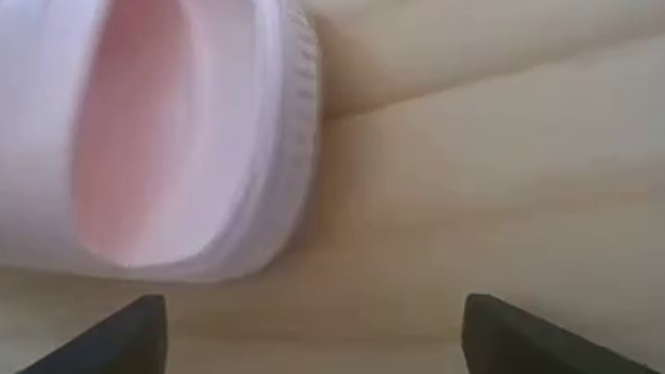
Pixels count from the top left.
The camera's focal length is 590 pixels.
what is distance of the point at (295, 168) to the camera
0.132 meters
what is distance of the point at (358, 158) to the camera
0.146 meters
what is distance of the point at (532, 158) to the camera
0.120 meters
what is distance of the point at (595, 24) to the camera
0.119 meters
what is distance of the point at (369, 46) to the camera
0.153 meters
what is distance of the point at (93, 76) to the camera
0.149 meters
